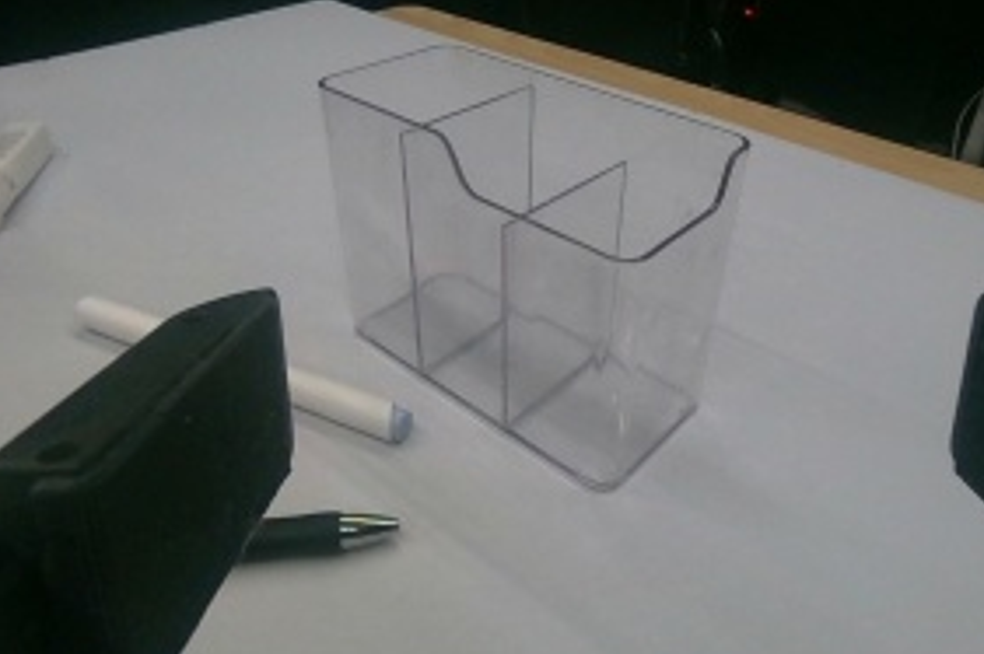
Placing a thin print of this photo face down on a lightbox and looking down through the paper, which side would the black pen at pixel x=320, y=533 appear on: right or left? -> right
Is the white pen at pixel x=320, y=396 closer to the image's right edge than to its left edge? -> no
